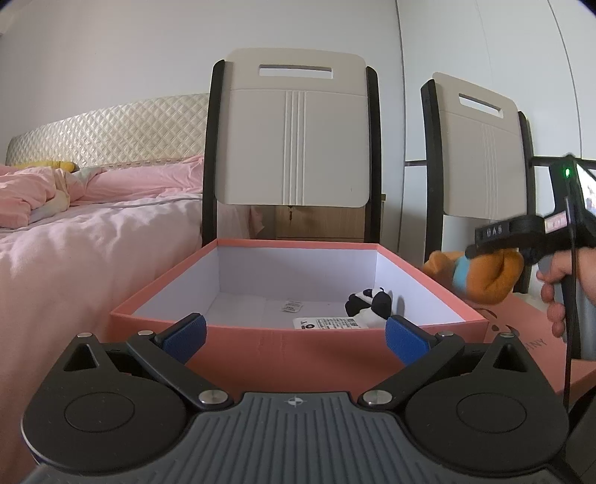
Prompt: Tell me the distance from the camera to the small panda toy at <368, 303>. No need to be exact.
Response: 395 mm

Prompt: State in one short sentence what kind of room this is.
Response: This is a bedroom.

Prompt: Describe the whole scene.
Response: An open box with pink outer sides and a white interior sits in front of the camera's gripper, with a black and white plush toy inside it. To the right, a hand holds a black and grey gripper device next to an orange plush toy. Two chairs with pale backs stand behind, with a bed in pink bedding on the left and white cabinets on the right.

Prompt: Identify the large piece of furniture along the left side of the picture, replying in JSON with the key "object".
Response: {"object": "bed"}

